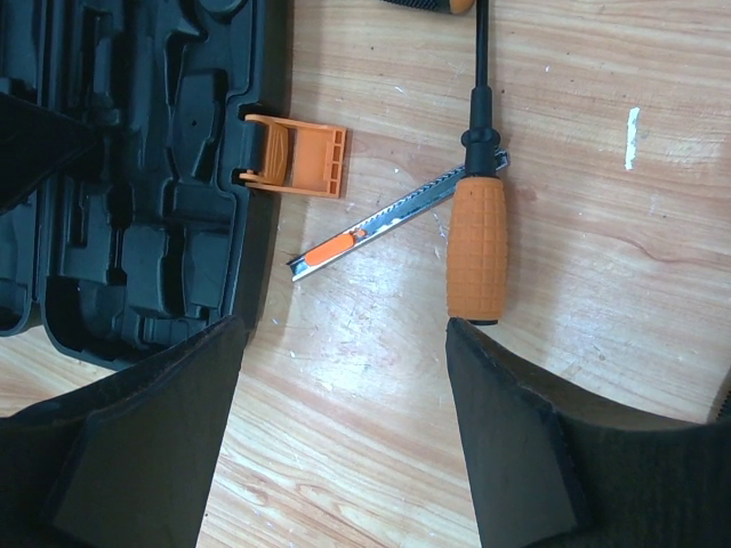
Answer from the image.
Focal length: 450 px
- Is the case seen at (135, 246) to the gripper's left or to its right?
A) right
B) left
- B
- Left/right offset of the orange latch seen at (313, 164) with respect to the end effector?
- 1.9 cm to the left
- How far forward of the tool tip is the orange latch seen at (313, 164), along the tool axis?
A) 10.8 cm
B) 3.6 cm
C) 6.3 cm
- A
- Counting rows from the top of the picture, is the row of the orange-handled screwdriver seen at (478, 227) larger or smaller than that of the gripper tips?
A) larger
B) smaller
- B
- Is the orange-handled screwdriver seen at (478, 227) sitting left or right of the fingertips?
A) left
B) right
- B
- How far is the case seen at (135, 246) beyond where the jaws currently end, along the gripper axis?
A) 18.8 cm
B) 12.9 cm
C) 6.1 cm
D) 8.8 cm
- D
